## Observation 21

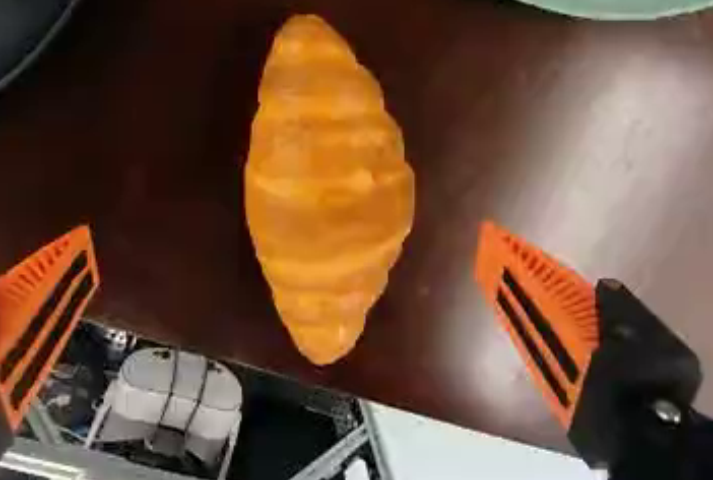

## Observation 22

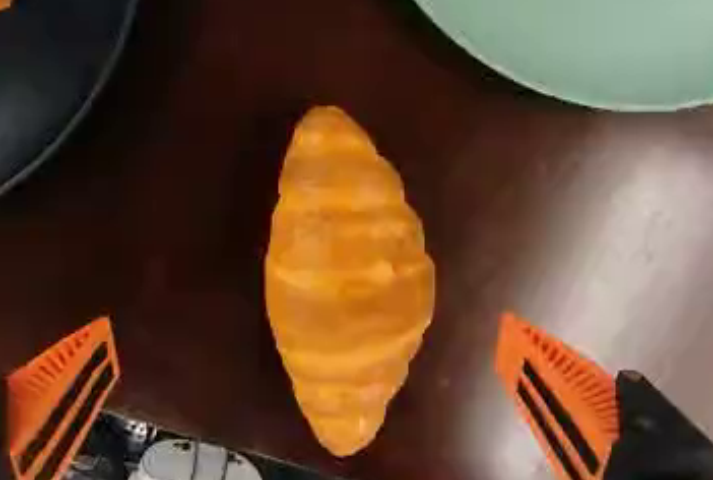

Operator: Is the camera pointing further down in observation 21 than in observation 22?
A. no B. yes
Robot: B. yes
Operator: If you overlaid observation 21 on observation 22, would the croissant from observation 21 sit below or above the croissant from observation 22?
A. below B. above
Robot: B. above
